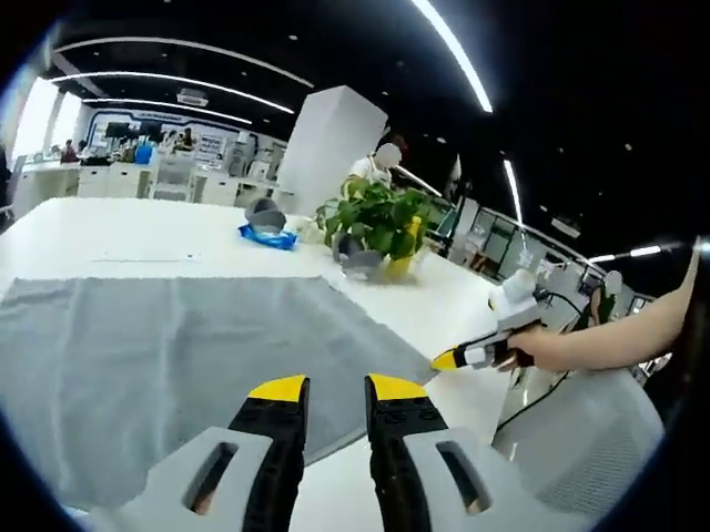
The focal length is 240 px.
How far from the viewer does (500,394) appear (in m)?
0.309

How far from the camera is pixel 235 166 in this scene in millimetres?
2931

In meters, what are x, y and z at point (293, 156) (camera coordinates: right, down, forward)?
(-0.882, -1.834, 3.445)

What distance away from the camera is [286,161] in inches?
140.54

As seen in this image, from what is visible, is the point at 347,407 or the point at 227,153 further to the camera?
the point at 227,153

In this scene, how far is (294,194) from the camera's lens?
3.168m

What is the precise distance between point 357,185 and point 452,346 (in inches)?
23.17

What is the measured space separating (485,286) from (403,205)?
938mm

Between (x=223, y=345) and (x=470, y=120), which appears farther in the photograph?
(x=470, y=120)

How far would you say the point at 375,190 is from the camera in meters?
0.678

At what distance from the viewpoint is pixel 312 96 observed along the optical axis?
3254 millimetres

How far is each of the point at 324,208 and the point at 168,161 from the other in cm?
234.0

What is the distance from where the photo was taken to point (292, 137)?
3.530 m

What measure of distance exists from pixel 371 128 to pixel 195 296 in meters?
3.796

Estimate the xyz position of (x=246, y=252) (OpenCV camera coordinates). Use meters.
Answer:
(-0.253, -0.043, 0.552)

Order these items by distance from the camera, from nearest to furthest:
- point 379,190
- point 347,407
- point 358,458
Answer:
1. point 358,458
2. point 347,407
3. point 379,190

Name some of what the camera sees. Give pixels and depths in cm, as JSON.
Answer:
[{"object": "gray towel", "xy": [166, 355], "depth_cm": 19.0}]

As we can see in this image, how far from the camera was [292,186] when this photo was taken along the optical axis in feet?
10.960
